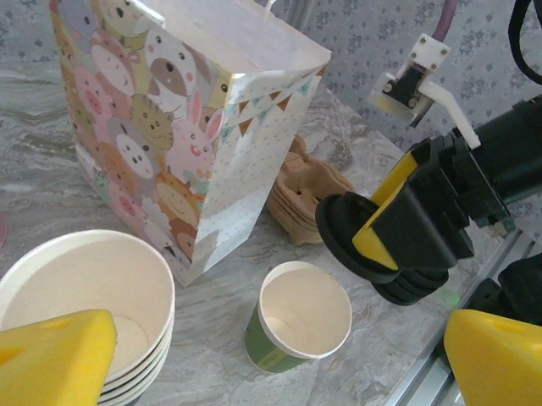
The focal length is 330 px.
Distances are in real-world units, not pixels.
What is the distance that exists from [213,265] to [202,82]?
0.258 m

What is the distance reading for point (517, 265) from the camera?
411 millimetres

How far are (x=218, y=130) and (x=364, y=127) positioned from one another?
599 mm

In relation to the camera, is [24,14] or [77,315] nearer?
[77,315]

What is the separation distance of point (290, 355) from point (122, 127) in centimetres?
24.4

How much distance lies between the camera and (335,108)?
30.27 inches

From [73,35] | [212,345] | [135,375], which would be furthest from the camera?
[212,345]

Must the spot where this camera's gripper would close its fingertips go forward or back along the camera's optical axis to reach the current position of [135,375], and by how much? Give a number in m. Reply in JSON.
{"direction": "forward", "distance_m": 0.082}

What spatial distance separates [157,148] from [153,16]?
0.335 feet

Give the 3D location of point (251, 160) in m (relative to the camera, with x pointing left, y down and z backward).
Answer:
(0.021, -0.038, -0.295)

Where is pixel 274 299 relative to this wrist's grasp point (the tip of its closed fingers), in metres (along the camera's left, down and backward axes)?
(0.002, 0.070, -0.272)

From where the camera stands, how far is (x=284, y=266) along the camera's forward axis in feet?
1.031

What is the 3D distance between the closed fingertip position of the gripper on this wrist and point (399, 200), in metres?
0.139

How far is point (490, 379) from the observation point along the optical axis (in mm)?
76

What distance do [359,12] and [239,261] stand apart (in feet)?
2.234

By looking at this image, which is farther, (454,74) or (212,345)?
(454,74)

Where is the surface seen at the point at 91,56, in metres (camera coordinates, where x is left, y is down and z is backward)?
(0.149, -0.120, -0.267)

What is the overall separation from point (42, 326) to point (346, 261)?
207 mm

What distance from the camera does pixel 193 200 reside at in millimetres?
279

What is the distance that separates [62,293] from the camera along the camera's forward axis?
21.3cm

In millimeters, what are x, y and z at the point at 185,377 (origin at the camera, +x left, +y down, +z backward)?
(88, 171, -324)

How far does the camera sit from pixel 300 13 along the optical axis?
87.5cm

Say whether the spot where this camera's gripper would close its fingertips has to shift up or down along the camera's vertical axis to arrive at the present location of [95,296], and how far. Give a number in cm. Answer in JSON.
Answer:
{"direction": "down", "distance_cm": 3.3}

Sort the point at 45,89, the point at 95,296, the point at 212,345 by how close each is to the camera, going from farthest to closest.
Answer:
1. the point at 45,89
2. the point at 212,345
3. the point at 95,296

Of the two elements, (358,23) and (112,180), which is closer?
(112,180)

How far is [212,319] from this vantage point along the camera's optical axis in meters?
0.370

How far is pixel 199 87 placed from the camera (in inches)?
8.31
